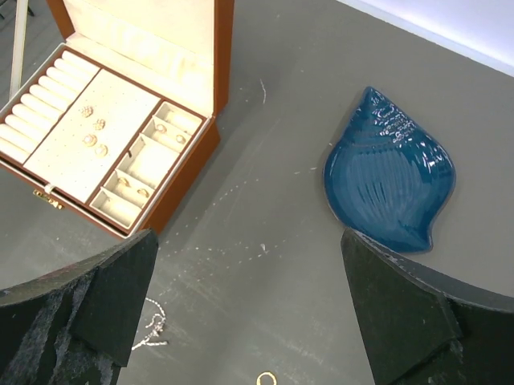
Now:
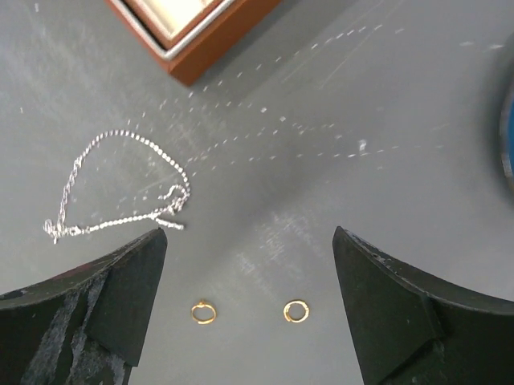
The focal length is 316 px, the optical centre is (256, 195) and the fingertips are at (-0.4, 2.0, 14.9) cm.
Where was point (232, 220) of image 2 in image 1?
[198, 326]
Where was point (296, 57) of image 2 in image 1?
[206, 213]
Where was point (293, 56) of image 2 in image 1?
[204, 213]
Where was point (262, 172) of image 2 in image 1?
[208, 286]
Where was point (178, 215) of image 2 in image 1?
[161, 335]
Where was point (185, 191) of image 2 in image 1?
[162, 316]
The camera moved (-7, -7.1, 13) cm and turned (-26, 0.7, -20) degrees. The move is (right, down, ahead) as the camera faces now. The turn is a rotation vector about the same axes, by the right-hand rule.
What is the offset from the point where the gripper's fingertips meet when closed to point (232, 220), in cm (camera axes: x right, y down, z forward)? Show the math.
Same point in image 1: (198, 326)
Lens distortion: small
Without the rotation = (198, 326) rotated by (26, -0.7, 20) degrees = (183, 152)
Parallax in y = 152 - 220 = -68 px
Pixels from centre = 152 - 195 = -43 px
Depth = (focal length * move down - pixels from centre * move ahead) / parallax = (316 * (-7.1) - (-43) * 13) / (-68) = (-2243.6 - (-559)) / (-68) = -1684.6 / (-68) = 24.8 cm
Right of the camera = (x - centre x) * depth / focal length = (232 - 256) * 24.8 / 316 = -1.9 cm
Down from the camera = (y - centre y) * depth / focal length = (220 - 195) * 24.8 / 316 = 2.0 cm
Offset = (right, down, depth) - fingertips = (-1.9, 2.0, 24.8) - (-0.4, 2.0, 14.9) = (-1.5, 0.0, 9.9) cm
If I closed now, would that point be between the fingertips? no
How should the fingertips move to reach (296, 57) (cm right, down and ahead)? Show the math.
Same point in image 1: (206, 213)
Lens distortion: small
Without the rotation = (206, 213) rotated by (26, -0.7, 20) degrees = (220, 44)
Parallax in x = 220 - 296 = -76 px
Pixels from centre = 220 - 256 = -36 px
Depth = (focal length * move right - pixels from centre * move ahead) / parallax = (316 * (-7) - (-36) * 13) / (-76) = (-2212 - (-468)) / (-76) = -1744 / (-76) = 22.9 cm
Right of the camera = (x - centre x) * depth / focal length = (296 - 256) * 22.9 / 316 = 2.9 cm
Down from the camera = (y - centre y) * depth / focal length = (57 - 195) * 22.9 / 316 = -10.0 cm
Offset = (right, down, depth) - fingertips = (2.9, -10.0, 22.9) - (-0.4, 2.0, 14.9) = (3.3, -12.0, 8.0) cm
If I closed now, would that point be between the fingertips? no
